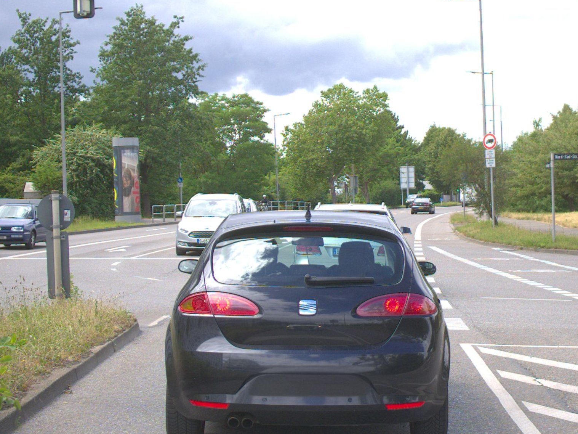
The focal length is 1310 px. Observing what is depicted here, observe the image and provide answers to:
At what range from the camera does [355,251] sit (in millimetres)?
8820

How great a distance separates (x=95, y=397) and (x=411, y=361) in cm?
372

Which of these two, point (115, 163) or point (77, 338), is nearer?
point (77, 338)

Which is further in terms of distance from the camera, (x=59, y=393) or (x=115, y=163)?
(x=115, y=163)

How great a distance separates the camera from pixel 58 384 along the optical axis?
33.0 ft

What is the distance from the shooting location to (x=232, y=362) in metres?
7.22

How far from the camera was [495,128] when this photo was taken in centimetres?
5735

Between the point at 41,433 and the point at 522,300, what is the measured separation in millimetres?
12762

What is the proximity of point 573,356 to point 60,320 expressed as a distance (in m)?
5.16

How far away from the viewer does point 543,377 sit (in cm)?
1152

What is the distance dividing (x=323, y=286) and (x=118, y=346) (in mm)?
5148

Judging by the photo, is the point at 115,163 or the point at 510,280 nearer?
the point at 510,280

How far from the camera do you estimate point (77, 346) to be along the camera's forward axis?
11.8 m

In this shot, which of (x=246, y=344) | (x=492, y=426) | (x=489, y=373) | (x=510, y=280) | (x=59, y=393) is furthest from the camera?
(x=510, y=280)

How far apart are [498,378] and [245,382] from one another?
4.82m

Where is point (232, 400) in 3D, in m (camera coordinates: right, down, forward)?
(-0.31, 1.00, 7.18)

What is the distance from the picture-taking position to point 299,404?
712 cm

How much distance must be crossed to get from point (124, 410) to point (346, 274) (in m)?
1.99

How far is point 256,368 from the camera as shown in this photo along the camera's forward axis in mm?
7138

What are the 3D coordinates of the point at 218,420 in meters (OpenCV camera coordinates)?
(-0.39, 1.11, 7.20)

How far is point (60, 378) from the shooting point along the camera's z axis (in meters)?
10.5

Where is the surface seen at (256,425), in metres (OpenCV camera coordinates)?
(-0.18, 1.14, 7.18)

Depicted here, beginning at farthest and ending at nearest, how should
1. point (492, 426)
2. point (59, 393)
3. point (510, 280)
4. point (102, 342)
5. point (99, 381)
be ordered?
point (510, 280)
point (102, 342)
point (99, 381)
point (59, 393)
point (492, 426)
